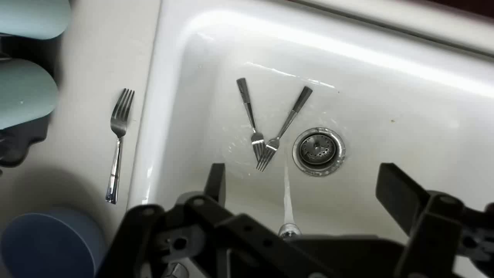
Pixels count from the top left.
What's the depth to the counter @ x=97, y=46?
42.5cm.
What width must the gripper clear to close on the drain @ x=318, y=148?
10.8cm.
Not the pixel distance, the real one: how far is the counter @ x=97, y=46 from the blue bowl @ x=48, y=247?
38.8cm.
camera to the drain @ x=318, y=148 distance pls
59.9cm.
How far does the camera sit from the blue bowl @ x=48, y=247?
53.2cm.
